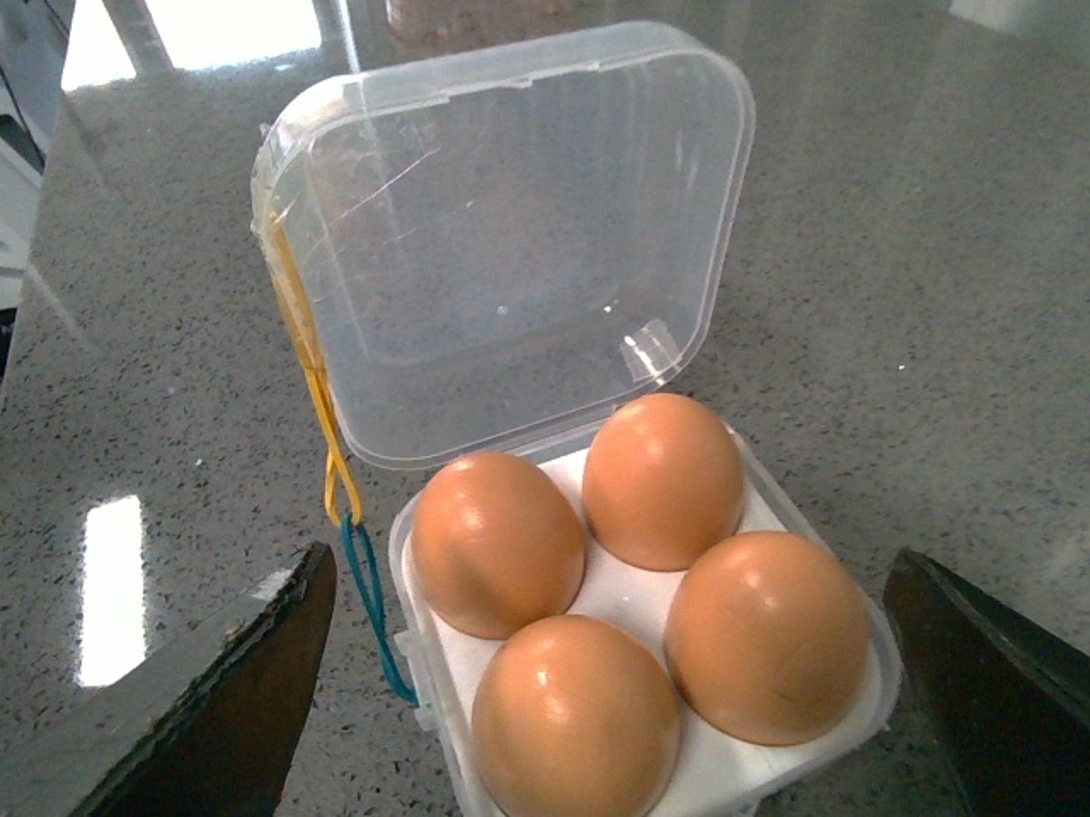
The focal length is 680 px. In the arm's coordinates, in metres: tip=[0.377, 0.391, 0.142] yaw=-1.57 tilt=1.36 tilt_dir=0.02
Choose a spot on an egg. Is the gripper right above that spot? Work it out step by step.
Egg: at (576, 707)
Where the gripper would land: (600, 683)
Gap right in the image: about -0.004 m
Gap up in the image: about -0.004 m
Image right, in the arm's axes = (cos(yaw), sin(yaw)) = (cos(-1.57), sin(-1.57)) = (0.001, -1.000)
Image up, in the arm's axes = (-sin(yaw), cos(yaw)) = (1.000, 0.001)
Move = gap right * image right + gap up * image up = -0.004 * (0.001, -1.000) + (-0.004) * (1.000, 0.001) = (-0.004, 0.004) m
Goal = tip + move = (0.377, 0.391) + (-0.004, 0.004) = (0.373, 0.395) m
Length of the move = sqrt((-0.004)^2 + 0.004^2) = 0.006 m
Lined up (within 0.02 m)? 0.006 < 0.02, so yes
